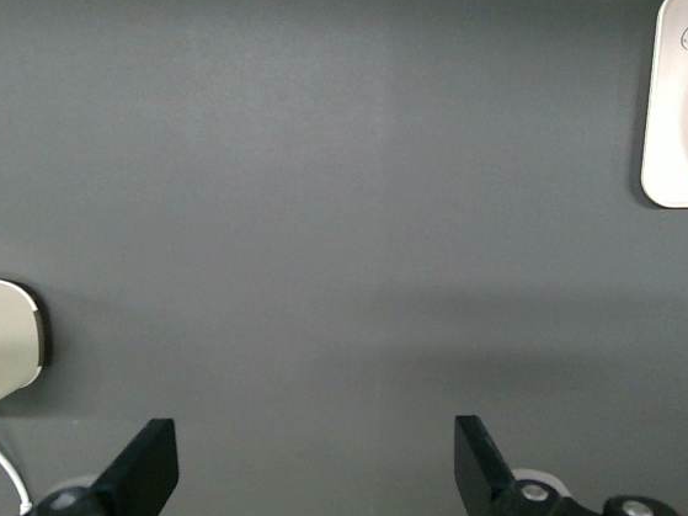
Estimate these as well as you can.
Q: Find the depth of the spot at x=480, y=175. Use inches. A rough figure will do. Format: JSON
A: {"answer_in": 20}
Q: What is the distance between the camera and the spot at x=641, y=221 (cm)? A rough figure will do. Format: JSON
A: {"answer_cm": 51}
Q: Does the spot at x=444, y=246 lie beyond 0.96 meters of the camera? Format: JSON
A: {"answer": false}
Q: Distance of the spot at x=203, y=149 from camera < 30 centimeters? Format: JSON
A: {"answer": false}
